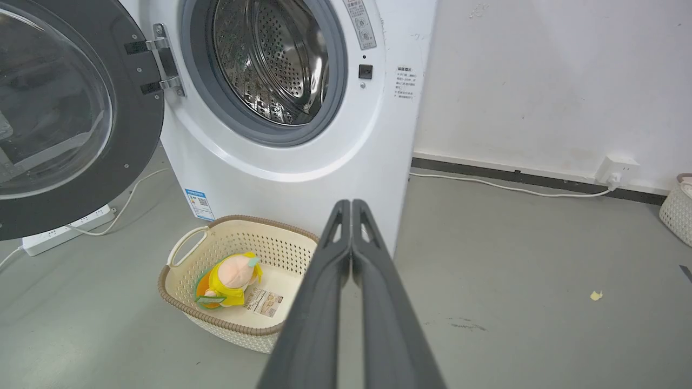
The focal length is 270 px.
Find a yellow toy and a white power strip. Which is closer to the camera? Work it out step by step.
Yellow toy: at (236, 272), depth: about 52.8 cm
White power strip: at (63, 235), depth: about 76.7 cm
Depths: 52.8 < 76.7
Closer: yellow toy
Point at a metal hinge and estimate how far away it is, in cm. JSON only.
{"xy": [157, 45], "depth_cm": 50.1}
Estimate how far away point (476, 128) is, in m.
0.933
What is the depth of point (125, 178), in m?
0.532
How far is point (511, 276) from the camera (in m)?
0.675
